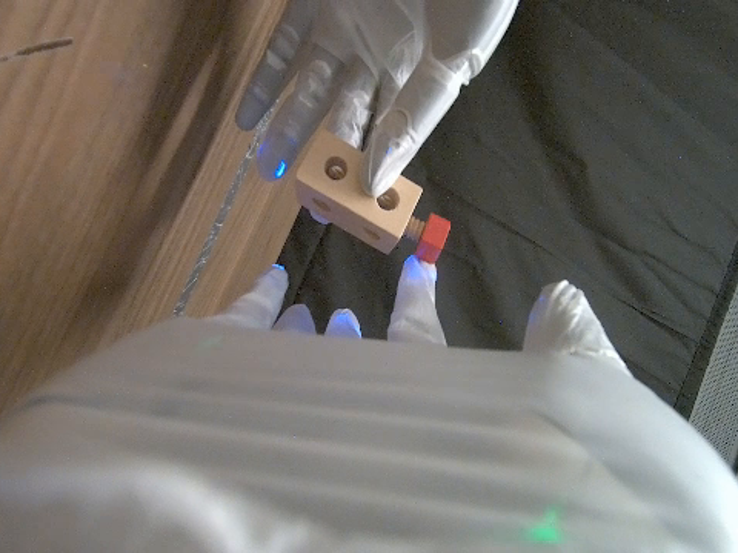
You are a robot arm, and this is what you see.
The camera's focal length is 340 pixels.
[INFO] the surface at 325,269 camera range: 58.9 centimeters
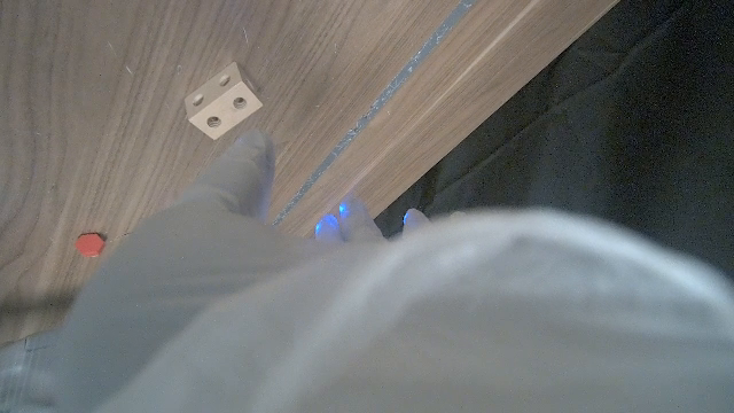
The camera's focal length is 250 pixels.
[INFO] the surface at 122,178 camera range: 27.4 centimeters
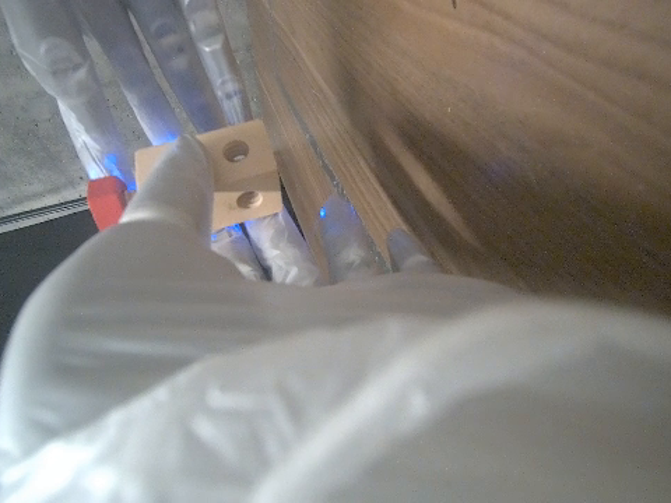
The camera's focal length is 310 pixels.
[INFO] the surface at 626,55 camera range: 9.7 centimeters
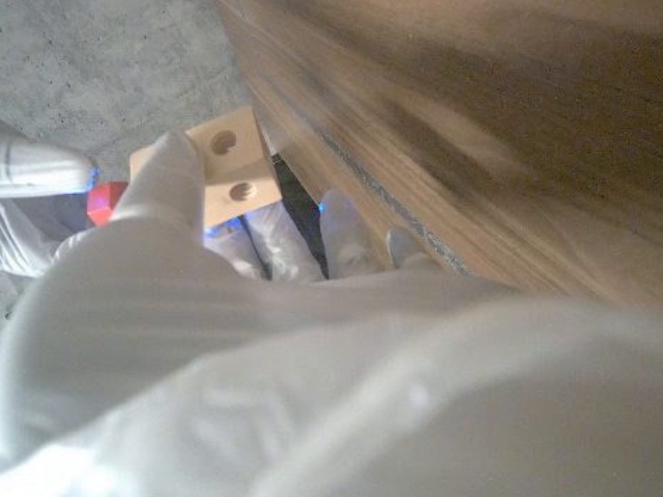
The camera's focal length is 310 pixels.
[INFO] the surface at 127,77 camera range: 63.8 centimeters
